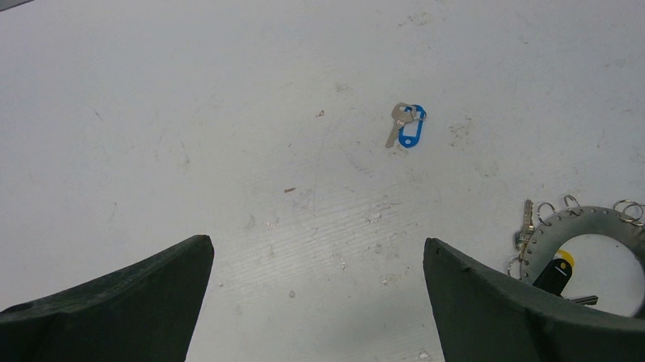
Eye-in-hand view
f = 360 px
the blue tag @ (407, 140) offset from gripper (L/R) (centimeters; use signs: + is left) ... -8.7
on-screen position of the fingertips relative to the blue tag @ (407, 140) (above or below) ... below
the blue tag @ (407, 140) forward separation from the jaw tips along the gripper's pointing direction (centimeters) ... 21.5
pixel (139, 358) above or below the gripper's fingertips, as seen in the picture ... below
